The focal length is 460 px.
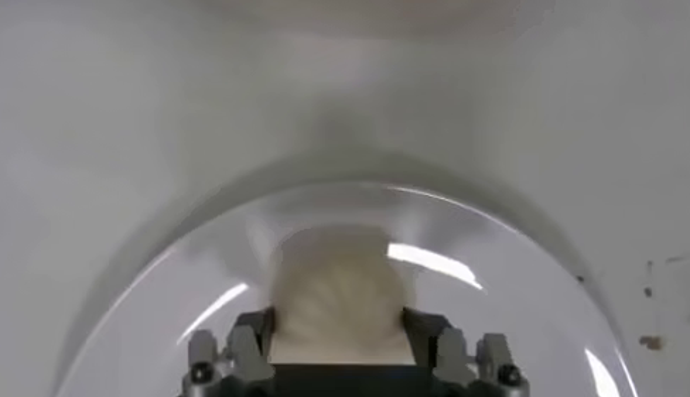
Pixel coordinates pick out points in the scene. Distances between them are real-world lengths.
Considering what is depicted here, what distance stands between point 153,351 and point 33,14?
7.74 inches

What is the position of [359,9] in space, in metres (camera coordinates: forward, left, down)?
(0.271, -0.008, -0.109)

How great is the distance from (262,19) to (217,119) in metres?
0.06

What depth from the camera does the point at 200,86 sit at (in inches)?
10.07

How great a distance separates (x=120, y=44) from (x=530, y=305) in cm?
27.0

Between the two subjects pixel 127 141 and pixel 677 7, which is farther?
pixel 677 7

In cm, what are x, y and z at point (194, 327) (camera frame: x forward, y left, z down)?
(23.2, 7.8, 6.6)

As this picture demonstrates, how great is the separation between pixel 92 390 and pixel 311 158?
16.3 cm

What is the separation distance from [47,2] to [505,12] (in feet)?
0.86

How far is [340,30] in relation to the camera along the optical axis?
268 millimetres

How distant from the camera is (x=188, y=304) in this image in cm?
23.0

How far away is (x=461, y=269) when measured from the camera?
25.6 centimetres

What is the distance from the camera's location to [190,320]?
9.12 inches

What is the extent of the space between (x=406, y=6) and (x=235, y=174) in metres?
0.14

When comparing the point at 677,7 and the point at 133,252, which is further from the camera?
the point at 677,7

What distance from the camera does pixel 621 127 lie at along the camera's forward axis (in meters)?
0.29

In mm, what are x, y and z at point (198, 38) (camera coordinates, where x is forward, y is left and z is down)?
(258, 83, -90)

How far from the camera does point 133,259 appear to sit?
0.24 meters

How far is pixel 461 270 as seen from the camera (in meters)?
0.26

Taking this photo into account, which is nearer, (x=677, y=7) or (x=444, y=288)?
(x=444, y=288)

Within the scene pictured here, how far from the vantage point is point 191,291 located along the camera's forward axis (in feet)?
0.75
